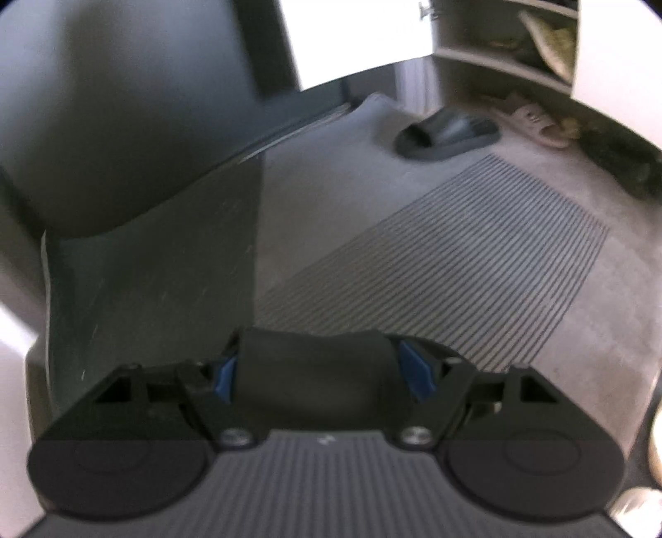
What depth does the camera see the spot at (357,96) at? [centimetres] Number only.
77.8

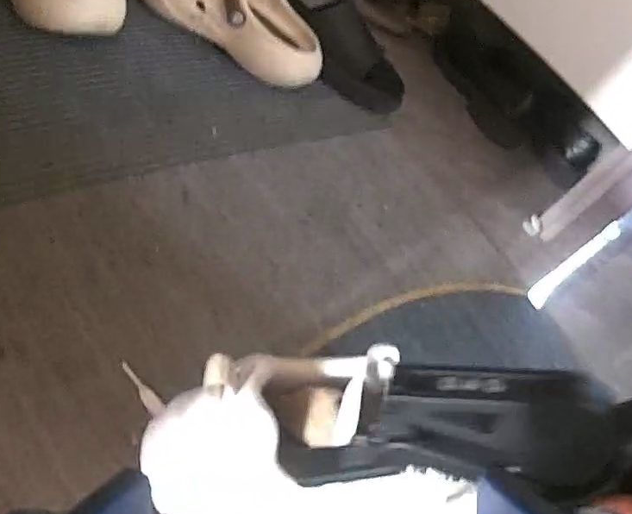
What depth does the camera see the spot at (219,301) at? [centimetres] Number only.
49.1

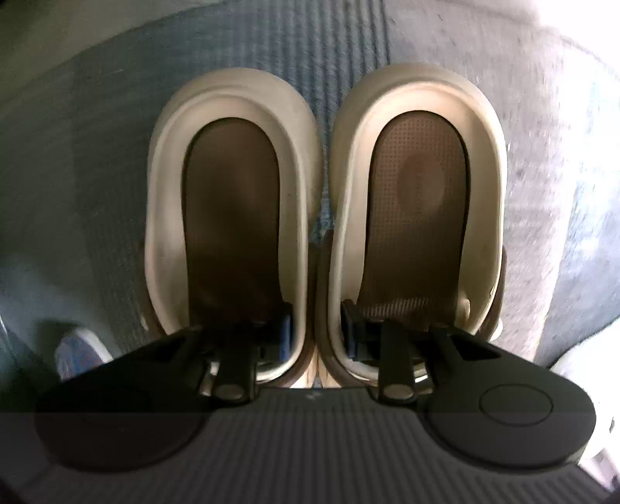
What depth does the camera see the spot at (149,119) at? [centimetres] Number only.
21.9

